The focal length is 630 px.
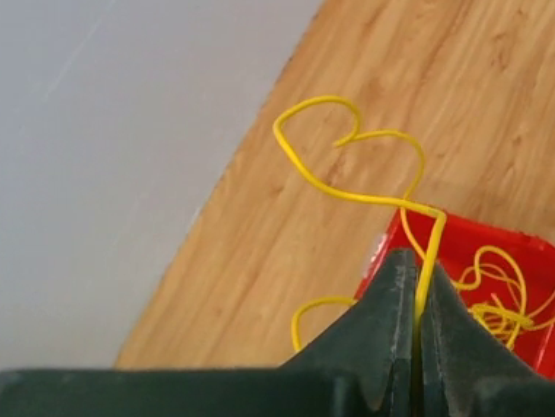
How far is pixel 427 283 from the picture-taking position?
12.0cm

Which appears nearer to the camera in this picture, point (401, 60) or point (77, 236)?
point (77, 236)

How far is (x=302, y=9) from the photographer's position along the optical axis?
0.820 m

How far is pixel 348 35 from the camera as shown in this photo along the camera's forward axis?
2.608 feet

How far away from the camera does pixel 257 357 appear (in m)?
0.669

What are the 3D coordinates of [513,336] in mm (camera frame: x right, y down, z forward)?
(201, 110, 514)

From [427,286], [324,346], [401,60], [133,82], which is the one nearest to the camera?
[324,346]

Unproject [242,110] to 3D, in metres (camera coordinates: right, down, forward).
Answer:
(-0.039, -0.120, 0.795)

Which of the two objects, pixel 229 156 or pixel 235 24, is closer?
pixel 235 24

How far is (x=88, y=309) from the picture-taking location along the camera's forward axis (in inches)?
28.20

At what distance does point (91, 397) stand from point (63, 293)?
0.686 m

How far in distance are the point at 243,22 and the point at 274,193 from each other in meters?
0.203

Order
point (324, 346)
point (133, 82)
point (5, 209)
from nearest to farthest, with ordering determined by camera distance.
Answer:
point (324, 346), point (5, 209), point (133, 82)

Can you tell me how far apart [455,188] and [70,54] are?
384 millimetres

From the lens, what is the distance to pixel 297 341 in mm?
652

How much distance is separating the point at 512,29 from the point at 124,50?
1.352ft

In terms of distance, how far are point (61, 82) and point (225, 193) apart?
0.230 metres

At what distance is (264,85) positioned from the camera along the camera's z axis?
811 mm

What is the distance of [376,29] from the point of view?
77.6 centimetres

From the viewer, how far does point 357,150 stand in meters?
0.713

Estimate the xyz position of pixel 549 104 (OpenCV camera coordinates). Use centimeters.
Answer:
(28.3, -10.9, 61.5)

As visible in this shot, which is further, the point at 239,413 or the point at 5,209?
the point at 5,209

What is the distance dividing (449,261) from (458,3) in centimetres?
33.6
